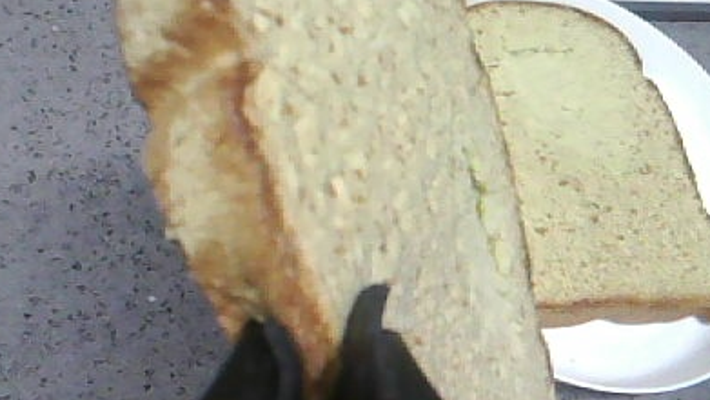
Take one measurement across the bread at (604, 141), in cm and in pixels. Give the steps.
Physical size: about 13.1 cm
Edge pixels: (573, 10), (647, 320)
Apparent size = sqrt((647 - 573)^2 + (320 - 10)^2) = 319 px
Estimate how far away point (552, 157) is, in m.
0.328
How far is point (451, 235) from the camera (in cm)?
15.8
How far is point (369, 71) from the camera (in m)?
0.141
